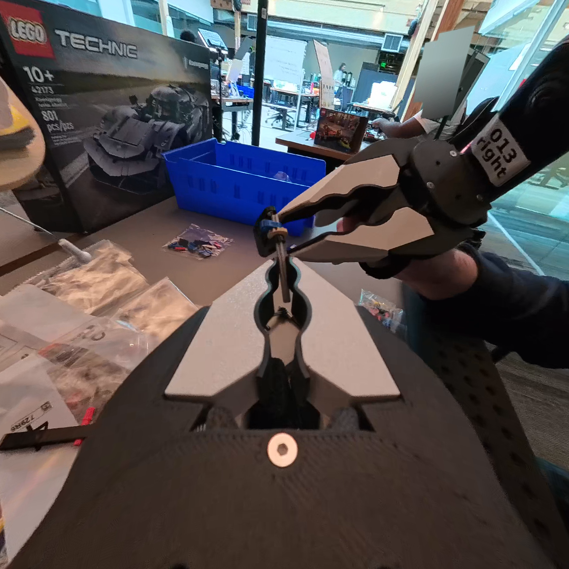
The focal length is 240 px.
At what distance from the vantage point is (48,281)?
267 millimetres

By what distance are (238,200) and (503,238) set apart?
327.5 centimetres

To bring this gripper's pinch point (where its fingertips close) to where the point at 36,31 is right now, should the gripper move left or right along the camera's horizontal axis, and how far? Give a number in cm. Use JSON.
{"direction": "left", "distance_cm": 27.4}

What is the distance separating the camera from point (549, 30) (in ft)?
9.612

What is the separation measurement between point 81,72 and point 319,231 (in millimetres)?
427

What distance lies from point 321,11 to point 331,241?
7297mm

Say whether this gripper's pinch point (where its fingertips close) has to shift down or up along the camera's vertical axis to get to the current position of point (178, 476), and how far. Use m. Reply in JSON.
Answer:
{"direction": "down", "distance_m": 0.052}

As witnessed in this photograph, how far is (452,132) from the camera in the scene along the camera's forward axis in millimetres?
1492

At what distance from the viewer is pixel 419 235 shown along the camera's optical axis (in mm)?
162

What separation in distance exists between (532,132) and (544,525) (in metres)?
0.264

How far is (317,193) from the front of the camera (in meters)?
0.154

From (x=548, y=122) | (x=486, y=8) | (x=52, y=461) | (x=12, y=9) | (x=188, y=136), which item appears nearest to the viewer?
(x=548, y=122)

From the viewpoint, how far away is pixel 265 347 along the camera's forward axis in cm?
7.7

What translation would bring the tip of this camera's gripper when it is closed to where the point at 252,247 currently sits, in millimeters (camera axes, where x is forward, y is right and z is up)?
(273, -57, 50)

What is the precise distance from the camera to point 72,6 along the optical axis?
4.241 meters

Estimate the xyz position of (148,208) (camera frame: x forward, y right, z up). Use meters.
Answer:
(0.482, -0.274, 0.154)

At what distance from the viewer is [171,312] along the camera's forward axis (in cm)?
25.2

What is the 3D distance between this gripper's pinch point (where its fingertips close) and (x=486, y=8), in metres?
7.595

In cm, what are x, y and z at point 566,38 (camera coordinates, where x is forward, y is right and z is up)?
(11.3, 13.4, 11.7)

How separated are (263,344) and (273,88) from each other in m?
6.158

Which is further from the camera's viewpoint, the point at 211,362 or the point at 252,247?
the point at 252,247

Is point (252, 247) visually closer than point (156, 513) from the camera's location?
No

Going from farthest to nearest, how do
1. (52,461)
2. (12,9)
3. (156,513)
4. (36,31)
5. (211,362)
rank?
1. (36,31)
2. (12,9)
3. (52,461)
4. (211,362)
5. (156,513)

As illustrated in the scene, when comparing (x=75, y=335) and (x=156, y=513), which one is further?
(x=75, y=335)

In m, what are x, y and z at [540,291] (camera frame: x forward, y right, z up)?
(0.257, 0.275, -0.007)

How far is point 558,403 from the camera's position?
3.616 ft

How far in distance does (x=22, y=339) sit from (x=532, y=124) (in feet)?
1.376
